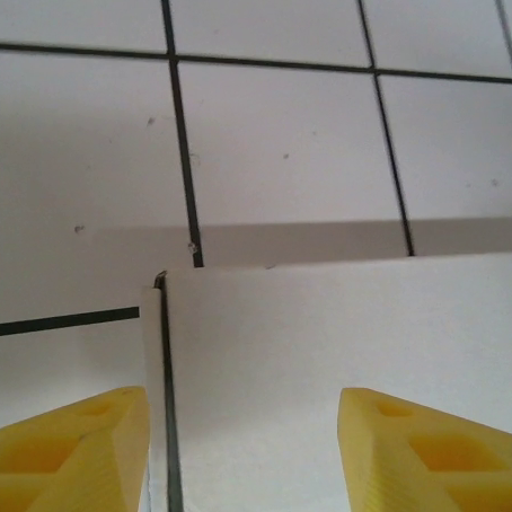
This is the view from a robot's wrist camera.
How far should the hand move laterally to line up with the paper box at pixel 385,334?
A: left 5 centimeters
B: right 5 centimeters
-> B
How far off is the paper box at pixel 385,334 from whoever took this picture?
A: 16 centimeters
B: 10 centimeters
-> A
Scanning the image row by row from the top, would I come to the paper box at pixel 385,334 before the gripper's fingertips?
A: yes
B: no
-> A
